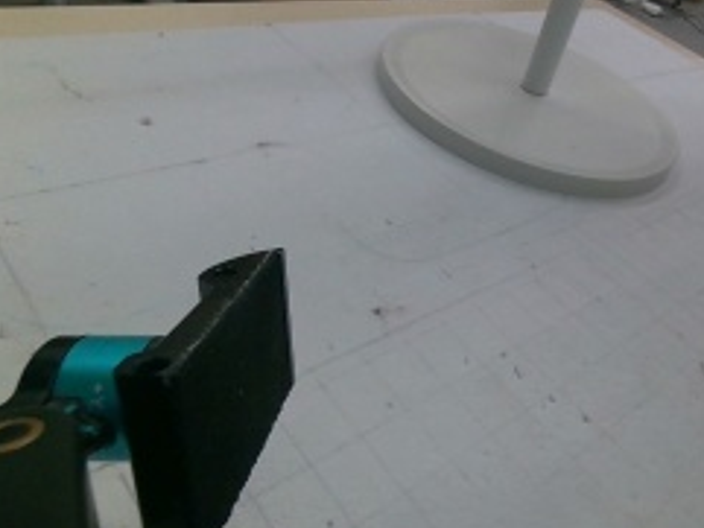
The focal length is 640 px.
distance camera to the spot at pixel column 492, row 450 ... 214 millimetres
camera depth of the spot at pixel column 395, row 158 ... 340 millimetres
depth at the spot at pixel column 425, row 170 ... 337 millimetres
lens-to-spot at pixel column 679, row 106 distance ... 480 millimetres
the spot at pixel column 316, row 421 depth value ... 213 millimetres
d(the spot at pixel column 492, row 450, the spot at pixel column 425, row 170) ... 168 millimetres
